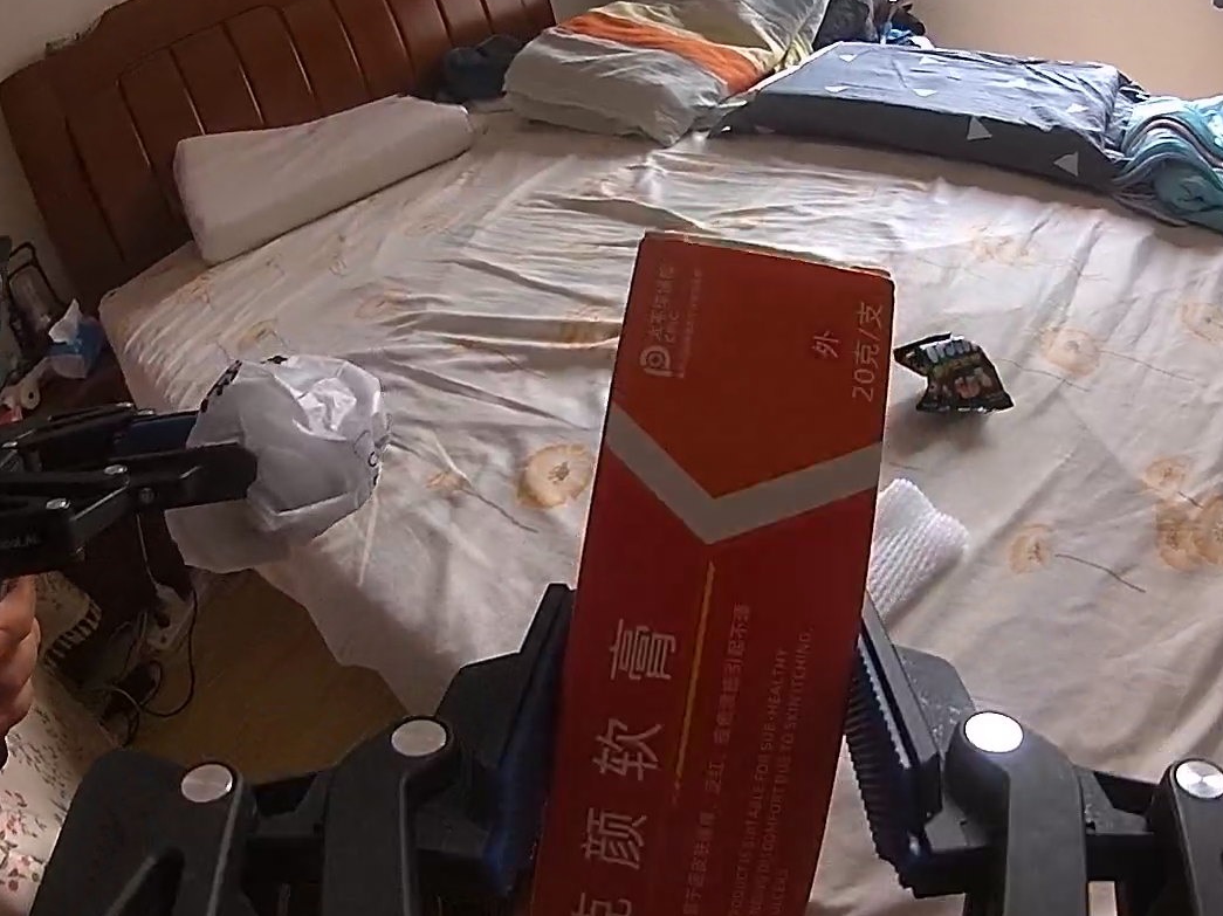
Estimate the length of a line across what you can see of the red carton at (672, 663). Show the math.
Physical span ≈ 3.9 cm
Edge pixels: (568, 647), (847, 690)
Apparent span = √((847 - 568)² + (690 - 647)²) = 282 px
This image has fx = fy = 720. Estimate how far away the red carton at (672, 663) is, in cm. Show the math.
Distance = focal length × physical span / apparent span = 720 × 3.9 / 282 = 10.0 cm
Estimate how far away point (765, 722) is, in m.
0.093
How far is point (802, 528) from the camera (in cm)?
9.8
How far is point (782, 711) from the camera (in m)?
0.093
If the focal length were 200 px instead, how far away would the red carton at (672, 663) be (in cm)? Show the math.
Distance = focal length × physical span / apparent span = 200 × 3.9 / 282 = 2.8 cm
